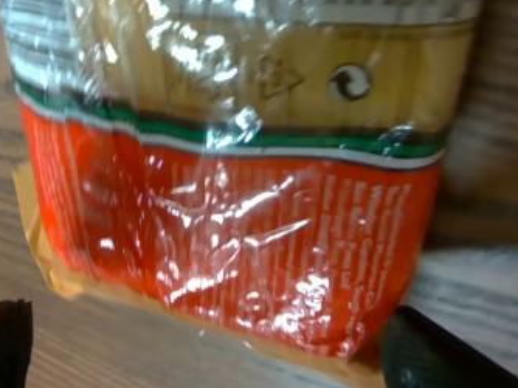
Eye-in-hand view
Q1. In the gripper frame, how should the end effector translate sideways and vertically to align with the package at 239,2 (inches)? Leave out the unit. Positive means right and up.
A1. (0.2, 2.3)

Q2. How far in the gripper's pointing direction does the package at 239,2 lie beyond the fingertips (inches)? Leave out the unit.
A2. 0.2

